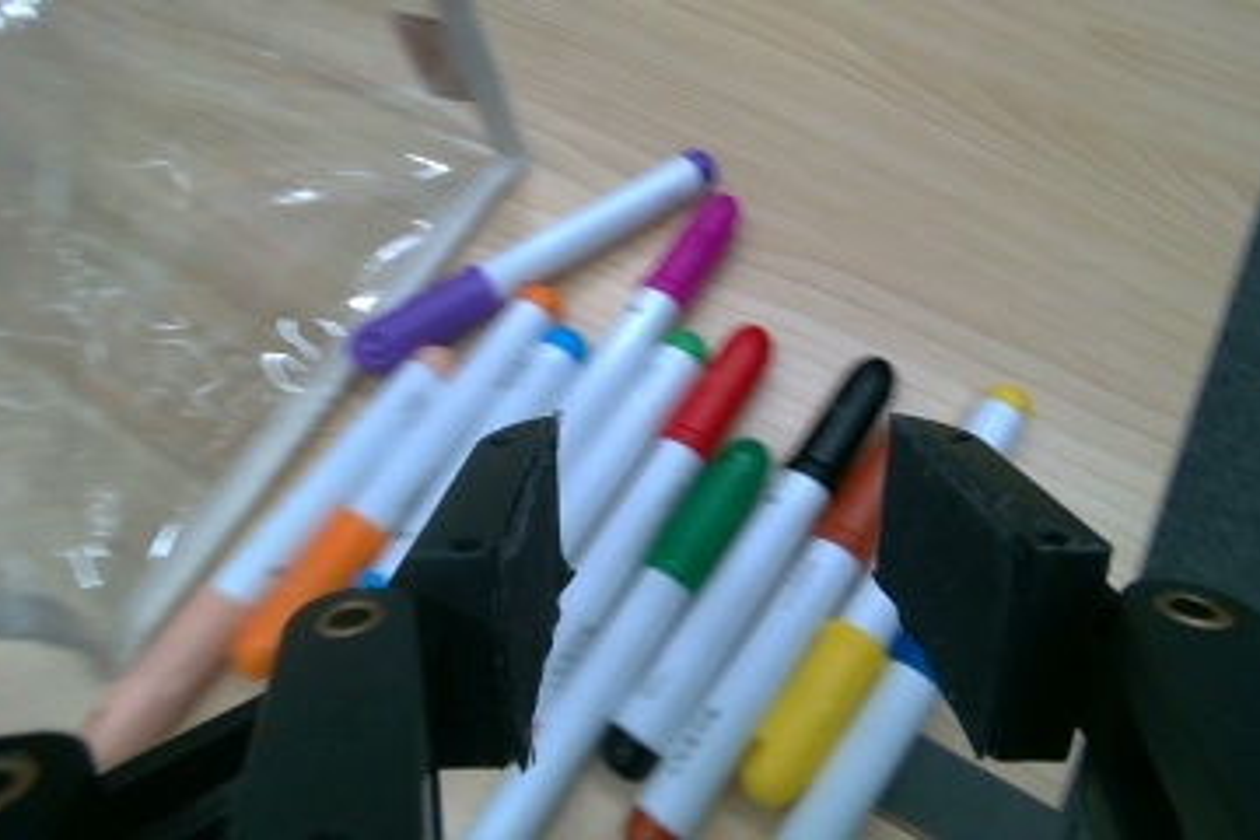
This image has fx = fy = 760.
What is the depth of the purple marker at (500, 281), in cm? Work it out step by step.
Real size ≈ 13.0 cm
Opposite edges: (359, 358), (713, 167)
Apparent size = sqrt((713 - 359)^2 + (358 - 167)^2) = 402 px
Depth = focal length * real size / apparent size = 760 * 13.0 / 402 = 24.6 cm
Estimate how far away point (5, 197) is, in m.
0.27
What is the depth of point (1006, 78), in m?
0.29
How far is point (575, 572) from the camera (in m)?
0.20
